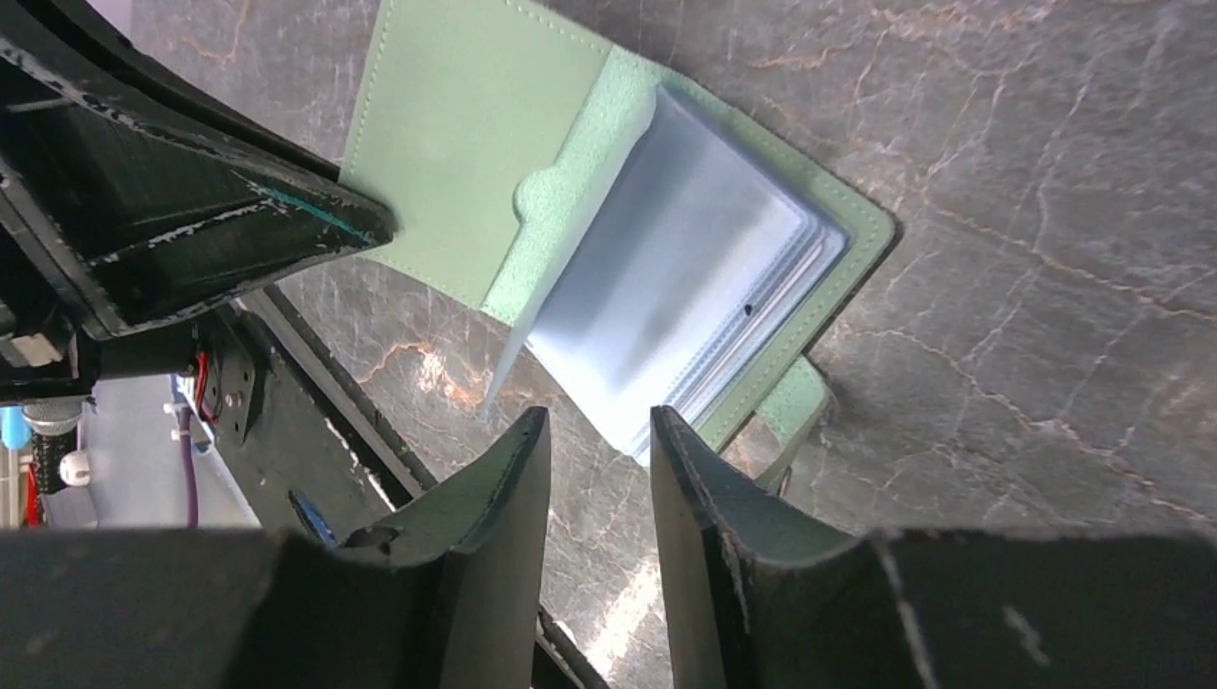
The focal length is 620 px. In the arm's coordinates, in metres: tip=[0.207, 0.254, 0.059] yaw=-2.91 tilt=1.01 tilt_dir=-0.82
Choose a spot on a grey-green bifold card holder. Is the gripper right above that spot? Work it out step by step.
Grey-green bifold card holder: at (513, 114)
Going straight down, the gripper lands at: (698, 397)
Offset right in the image ~ -0.041 m
Offset up in the image ~ 0.084 m
Image right, in the arm's axes = (cos(yaw), sin(yaw)) = (cos(-2.91), sin(-2.91)) = (-0.973, -0.230)
Image up, in the arm's axes = (-sin(yaw), cos(yaw)) = (0.230, -0.973)
Move = offset right * image right + offset up * image up = -0.041 * (-0.973, -0.230) + 0.084 * (0.230, -0.973) = (0.059, -0.072) m
Goal = tip + move = (0.207, 0.254) + (0.059, -0.072) = (0.266, 0.182) m
Length of the move = sqrt(0.059**2 + (-0.072)**2) = 0.093 m
Lined up (within 0.02 m)? 0.093 >= 0.02, so no
